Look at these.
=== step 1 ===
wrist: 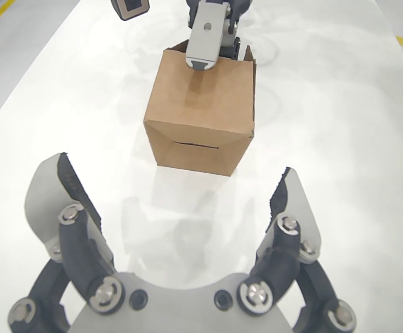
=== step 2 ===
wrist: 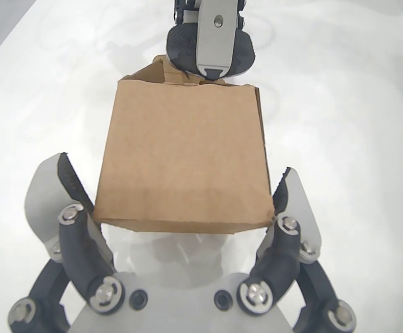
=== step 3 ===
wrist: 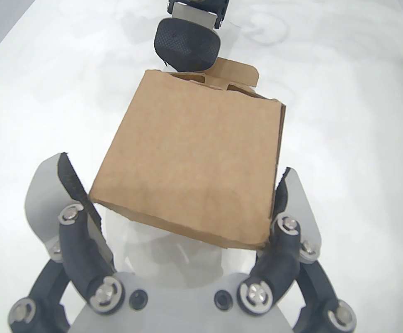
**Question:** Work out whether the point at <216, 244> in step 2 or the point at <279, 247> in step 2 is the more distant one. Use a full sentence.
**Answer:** From the camera's viewpoint, the farther of the point at <216, 244> in step 2 and the point at <279, 247> in step 2 is the point at <216, 244> in step 2.

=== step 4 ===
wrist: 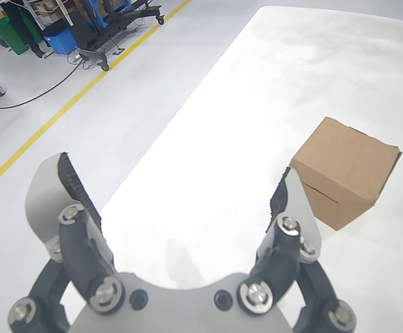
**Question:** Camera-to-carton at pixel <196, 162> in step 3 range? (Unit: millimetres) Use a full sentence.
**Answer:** Relative to the camera, the carton at pixel <196, 162> in step 3 sits at a depth of 93 millimeters.

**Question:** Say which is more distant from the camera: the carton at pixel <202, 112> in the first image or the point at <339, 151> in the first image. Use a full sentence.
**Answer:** Out of the carton at pixel <202, 112> in the first image and the point at <339, 151> in the first image, the one further from the camera is the point at <339, 151> in the first image.

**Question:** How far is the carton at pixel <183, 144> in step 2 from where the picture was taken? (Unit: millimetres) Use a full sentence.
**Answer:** The distance from the camera to the carton at pixel <183, 144> in step 2 is 100 millimeters.

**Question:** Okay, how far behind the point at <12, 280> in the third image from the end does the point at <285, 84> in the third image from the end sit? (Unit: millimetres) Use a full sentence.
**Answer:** From the camera, the point at <285, 84> in the third image from the end is more distant than the point at <12, 280> in the third image from the end by 96 millimeters.

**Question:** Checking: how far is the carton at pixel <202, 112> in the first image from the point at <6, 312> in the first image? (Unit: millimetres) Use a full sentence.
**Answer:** The carton at pixel <202, 112> in the first image and the point at <6, 312> in the first image sit about 236 millimeters from each other.

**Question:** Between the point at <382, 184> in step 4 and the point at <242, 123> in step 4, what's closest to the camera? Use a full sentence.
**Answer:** Looking at the point at <382, 184> in step 4 and the point at <242, 123> in step 4, the camera sits closer to the point at <382, 184> in step 4.

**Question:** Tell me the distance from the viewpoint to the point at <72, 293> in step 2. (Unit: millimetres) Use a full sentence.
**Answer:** The distance between the lens and the point at <72, 293> in step 2 is 135 millimeters.

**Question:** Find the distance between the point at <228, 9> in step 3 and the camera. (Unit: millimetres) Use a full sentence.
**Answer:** The photo places the point at <228, 9> in step 3 at a depth of 268 millimeters.

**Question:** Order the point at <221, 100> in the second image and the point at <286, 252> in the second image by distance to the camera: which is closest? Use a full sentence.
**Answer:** Looking at the point at <221, 100> in the second image and the point at <286, 252> in the second image, the camera sits closer to the point at <286, 252> in the second image.

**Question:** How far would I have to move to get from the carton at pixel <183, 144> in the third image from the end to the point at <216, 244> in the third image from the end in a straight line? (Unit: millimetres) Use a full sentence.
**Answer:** The carton at pixel <183, 144> in the third image from the end and the point at <216, 244> in the third image from the end sit about 95 millimeters from each other.

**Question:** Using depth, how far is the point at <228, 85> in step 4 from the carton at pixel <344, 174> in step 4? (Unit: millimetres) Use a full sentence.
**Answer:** Between the point at <228, 85> in step 4 and the carton at pixel <344, 174> in step 4, the distance is 299 millimeters.

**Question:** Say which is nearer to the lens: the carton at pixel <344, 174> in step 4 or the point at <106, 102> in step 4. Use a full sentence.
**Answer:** Measured from the camera, the closer of the carton at pixel <344, 174> in step 4 and the point at <106, 102> in step 4 is the carton at pixel <344, 174> in step 4.

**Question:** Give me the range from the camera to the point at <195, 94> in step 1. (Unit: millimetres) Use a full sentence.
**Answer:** The range from the camera to the point at <195, 94> in step 1 is 155 millimeters.

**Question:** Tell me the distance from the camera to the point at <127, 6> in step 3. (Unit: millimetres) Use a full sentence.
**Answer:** From where the picture was taken, the point at <127, 6> in step 3 is about 254 millimeters away.

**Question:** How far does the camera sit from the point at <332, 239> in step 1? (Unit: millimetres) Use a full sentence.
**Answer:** Along the camera's viewing axis, the point at <332, 239> in step 1 is 199 millimeters out.

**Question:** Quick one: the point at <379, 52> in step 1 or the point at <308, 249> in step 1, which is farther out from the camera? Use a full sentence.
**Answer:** Of the point at <308, 249> in step 1 and the point at <379, 52> in step 1, the more remote from the camera is the point at <379, 52> in step 1.

